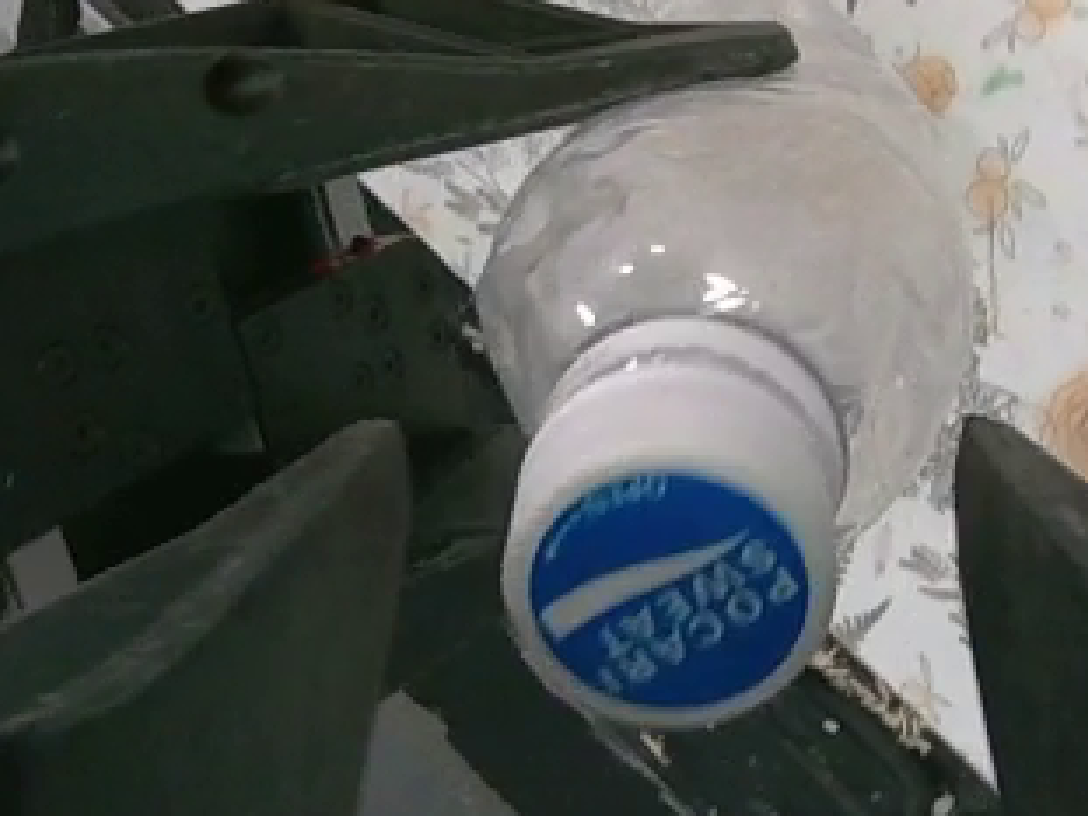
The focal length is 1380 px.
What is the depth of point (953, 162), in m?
0.410
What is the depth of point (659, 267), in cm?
14.8
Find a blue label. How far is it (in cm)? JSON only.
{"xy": [666, 576], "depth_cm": 11.4}
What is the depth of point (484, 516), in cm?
20.7
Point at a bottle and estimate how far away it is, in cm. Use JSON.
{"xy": [729, 278], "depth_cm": 14.5}
